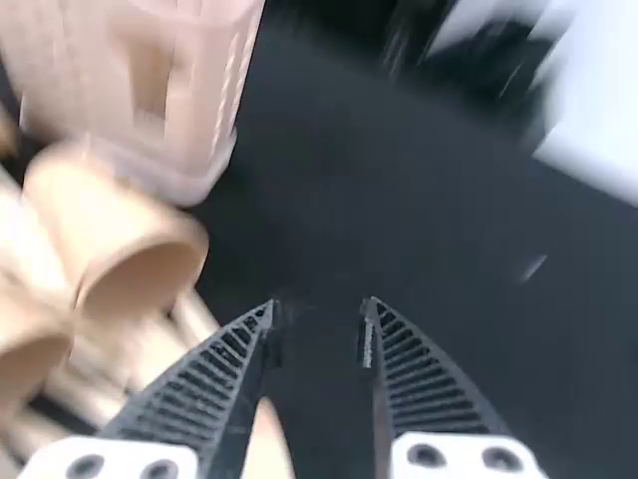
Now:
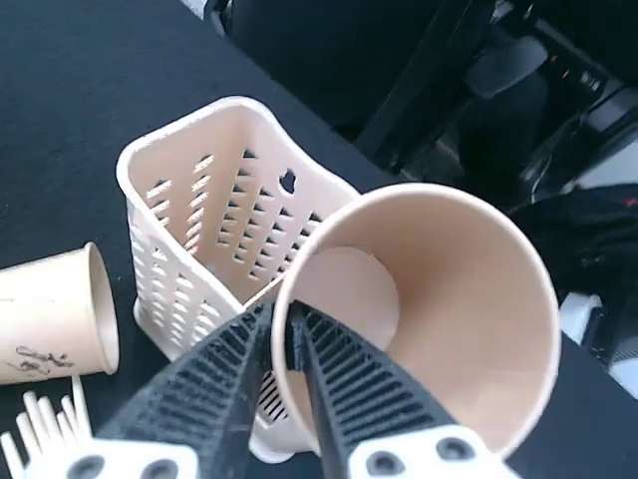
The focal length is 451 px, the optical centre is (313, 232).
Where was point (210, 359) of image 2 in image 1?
on the gripper
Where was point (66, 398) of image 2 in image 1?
out of view
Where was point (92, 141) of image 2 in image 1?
out of view
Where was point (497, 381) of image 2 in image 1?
out of view
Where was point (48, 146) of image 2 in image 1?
out of view
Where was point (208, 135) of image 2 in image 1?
out of view
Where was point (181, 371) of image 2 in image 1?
on the gripper
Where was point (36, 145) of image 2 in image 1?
out of view
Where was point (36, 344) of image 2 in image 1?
out of view
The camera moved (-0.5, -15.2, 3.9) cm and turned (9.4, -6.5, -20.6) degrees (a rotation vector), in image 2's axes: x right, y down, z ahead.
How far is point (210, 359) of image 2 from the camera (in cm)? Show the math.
Same point in image 1: it moves with the camera, so can't triangulate
Estimated depth ~ 10.0 cm
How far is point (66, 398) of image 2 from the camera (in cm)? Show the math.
Same point in image 1: out of view, so can't triangulate
Estimated depth ~ 25.6 cm
